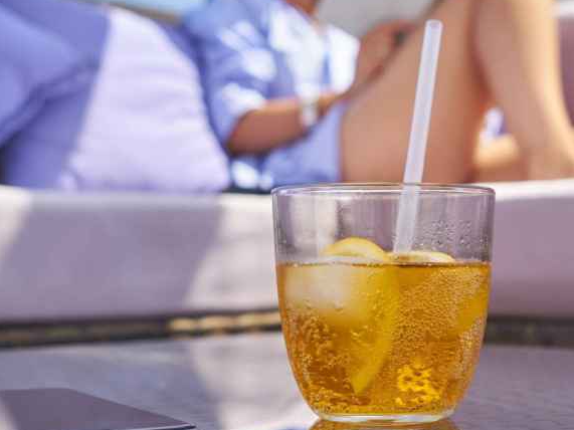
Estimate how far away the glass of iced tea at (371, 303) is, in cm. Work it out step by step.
Edge pixels: (383, 185), (383, 421)
True span ≈ 11.7 cm
Apparent span = 421 - 185 = 236 px
Focal length ≈ 990 px
Depth = focal length · true span / apparent span = 990 · 11.7 / 236 = 49.1 cm
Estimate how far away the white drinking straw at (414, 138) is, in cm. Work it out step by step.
Edge pixels: (434, 20), (401, 254)
True span ≈ 13.3 cm
Apparent span = √((434 - 401)² + (254 - 20)²) = 236 px
Depth = focal length · true span / apparent span = 990 · 13.3 / 236 = 55.8 cm
